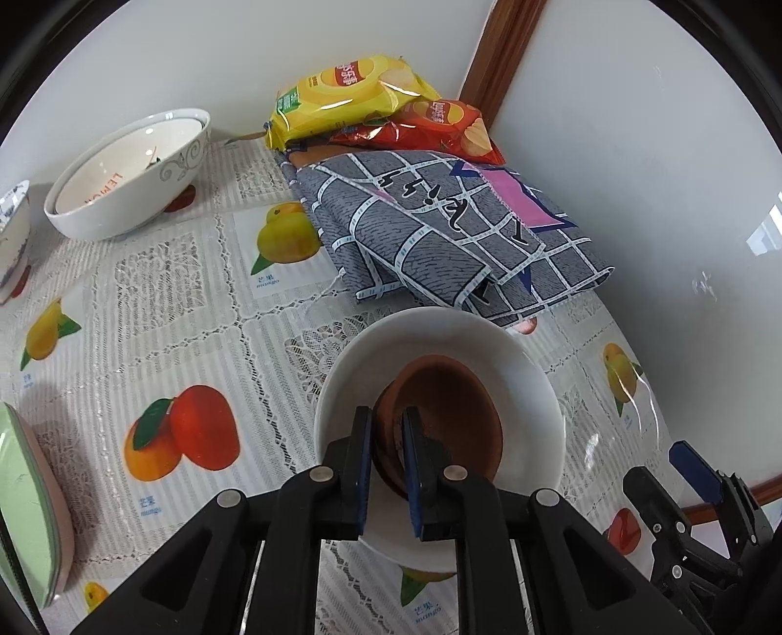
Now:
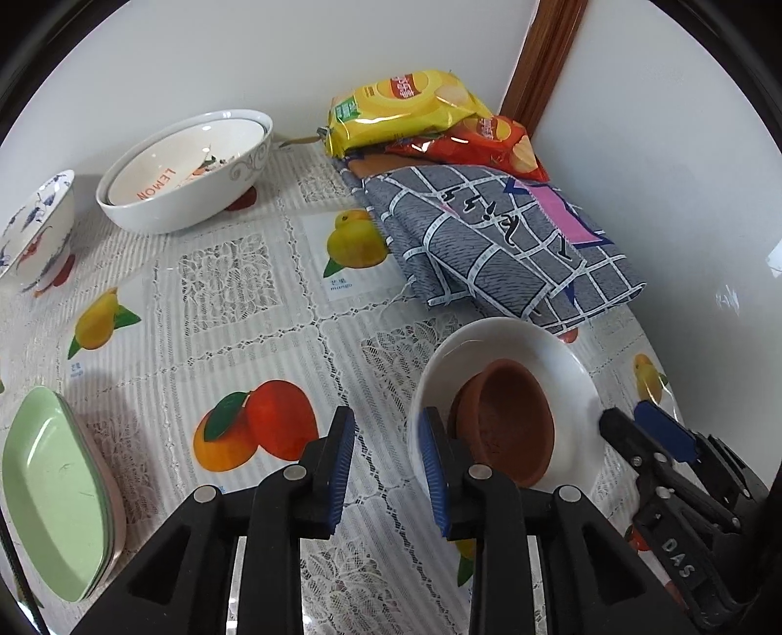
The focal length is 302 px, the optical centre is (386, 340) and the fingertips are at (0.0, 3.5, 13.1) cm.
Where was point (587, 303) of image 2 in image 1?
[547, 290]
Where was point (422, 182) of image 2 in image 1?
[358, 168]
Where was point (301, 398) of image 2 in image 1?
[222, 404]
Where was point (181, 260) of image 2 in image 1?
[117, 266]
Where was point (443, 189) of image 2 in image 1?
[381, 174]
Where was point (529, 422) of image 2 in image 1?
[471, 422]
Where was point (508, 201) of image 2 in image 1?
[455, 184]
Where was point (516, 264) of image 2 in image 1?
[449, 246]
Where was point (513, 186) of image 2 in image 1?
[461, 168]
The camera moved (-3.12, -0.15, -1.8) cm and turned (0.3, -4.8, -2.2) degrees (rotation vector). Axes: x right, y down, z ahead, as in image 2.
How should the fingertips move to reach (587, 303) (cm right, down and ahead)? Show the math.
Same point in image 1: (547, 290)
Lens distortion: too large to triangulate
Depth ~ 24.0 cm
Right of the camera ~ 19.3 cm
Down from the camera ~ -3.5 cm
From the fingertips = (right, down, depth) - fingertips = (19.3, -3.5, 24.0) - (0.0, 3.5, 13.1) = (19.3, -7.0, 10.9) cm
Between the fingers? no
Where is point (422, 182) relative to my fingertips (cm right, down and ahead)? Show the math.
Same point in image 1: (358, 168)
Lens distortion: too large to triangulate
Depth ~ 24.0 cm
Right of the camera ~ 3.2 cm
Down from the camera ~ -14.0 cm
From the fingertips = (right, down, depth) - fingertips = (3.2, -14.0, 24.0) - (0.0, 3.5, 13.1) = (3.2, -17.5, 10.9) cm
Between the fingers? no
